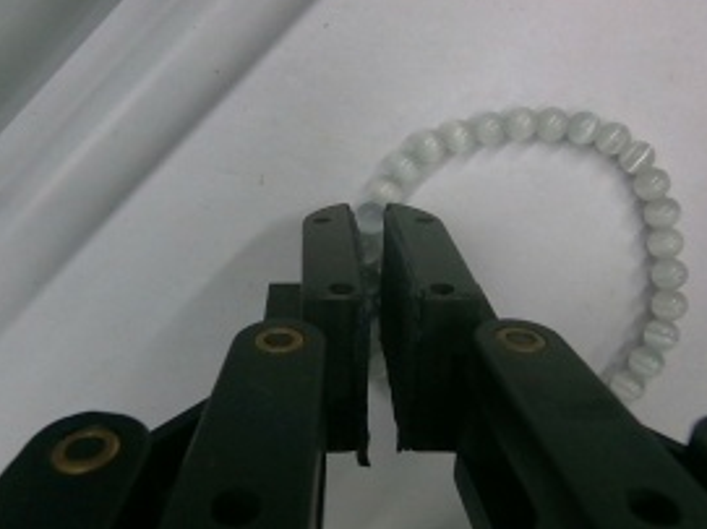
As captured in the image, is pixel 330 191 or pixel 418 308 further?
pixel 330 191

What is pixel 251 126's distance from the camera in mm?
108

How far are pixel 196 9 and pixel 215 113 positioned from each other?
0.065 feet

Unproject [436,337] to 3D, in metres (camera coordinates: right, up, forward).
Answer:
(0.011, -0.010, 0.079)

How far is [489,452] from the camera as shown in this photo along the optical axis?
75mm

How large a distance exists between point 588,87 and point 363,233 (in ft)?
0.17

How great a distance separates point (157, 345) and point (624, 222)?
93mm

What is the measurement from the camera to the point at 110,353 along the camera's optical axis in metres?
0.11

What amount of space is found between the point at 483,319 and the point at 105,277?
7.2 cm

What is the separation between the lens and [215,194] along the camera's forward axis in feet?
0.35

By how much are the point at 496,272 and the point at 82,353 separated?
82 mm

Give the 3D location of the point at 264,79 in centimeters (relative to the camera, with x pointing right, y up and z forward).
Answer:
(-1.7, 3.5, 10.8)

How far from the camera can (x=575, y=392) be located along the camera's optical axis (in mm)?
66

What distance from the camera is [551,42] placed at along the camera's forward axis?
0.11 m

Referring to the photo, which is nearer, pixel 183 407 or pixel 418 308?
pixel 418 308

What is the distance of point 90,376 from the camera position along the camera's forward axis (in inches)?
4.26

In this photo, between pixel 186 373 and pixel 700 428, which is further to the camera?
pixel 186 373

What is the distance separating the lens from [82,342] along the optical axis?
10.8cm

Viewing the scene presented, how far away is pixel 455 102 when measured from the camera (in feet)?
0.36

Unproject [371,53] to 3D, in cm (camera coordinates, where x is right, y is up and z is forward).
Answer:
(0.3, 4.0, 10.8)
